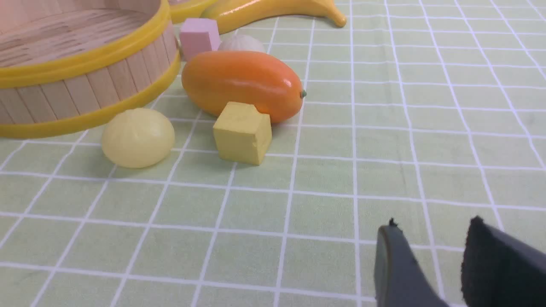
gripper opening for the yellow cube located at (242, 132)	5.1 cm
the orange mango/the pink cube located at (199, 36) farther from lens	The pink cube
shallower of the yellow cube located at (242, 132) and the off-white bun	The yellow cube
